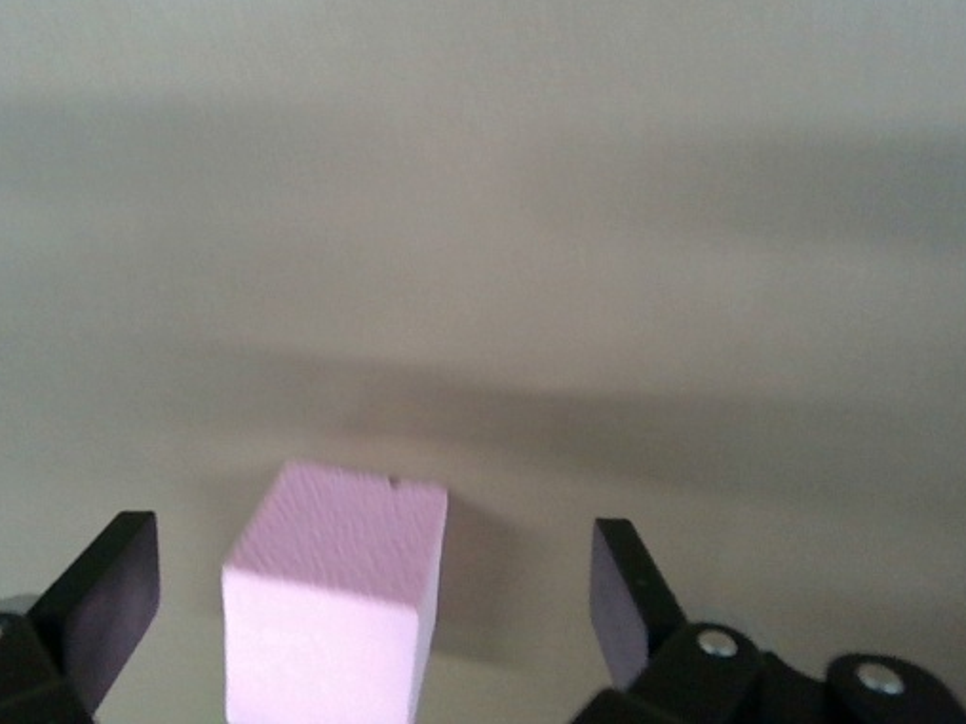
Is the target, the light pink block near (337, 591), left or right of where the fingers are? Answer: left
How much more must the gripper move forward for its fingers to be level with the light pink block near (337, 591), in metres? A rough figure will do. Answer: 0.05
